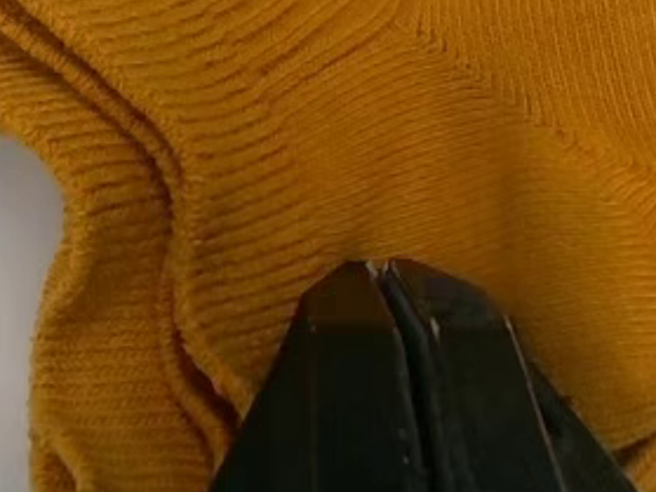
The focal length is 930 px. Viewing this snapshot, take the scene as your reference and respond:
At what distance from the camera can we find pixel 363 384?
70 mm

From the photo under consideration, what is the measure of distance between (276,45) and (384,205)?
2.1cm

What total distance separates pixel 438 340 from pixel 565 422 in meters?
0.01

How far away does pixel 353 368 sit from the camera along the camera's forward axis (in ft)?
0.23

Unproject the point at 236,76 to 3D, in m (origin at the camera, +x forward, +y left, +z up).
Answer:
(0.095, 0.010, 0.018)

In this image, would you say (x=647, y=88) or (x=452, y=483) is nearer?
(x=452, y=483)

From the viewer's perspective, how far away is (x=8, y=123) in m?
0.09

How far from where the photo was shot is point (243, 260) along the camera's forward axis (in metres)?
0.09

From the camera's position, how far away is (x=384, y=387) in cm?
7.0

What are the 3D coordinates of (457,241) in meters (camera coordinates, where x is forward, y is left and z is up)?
(0.098, -0.013, 0.001)

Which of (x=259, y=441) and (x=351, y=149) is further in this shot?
(x=351, y=149)

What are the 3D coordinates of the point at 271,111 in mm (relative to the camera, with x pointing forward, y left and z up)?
(96, 6, 14)

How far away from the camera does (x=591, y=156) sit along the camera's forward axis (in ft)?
0.33

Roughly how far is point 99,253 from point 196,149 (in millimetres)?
13

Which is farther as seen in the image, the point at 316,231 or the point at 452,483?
the point at 316,231

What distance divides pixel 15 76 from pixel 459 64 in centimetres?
4.8

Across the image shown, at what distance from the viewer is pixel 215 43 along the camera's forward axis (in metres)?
0.10

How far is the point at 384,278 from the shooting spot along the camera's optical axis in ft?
0.29

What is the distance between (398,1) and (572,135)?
2.5 cm

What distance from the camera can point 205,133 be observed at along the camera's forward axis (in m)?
0.09
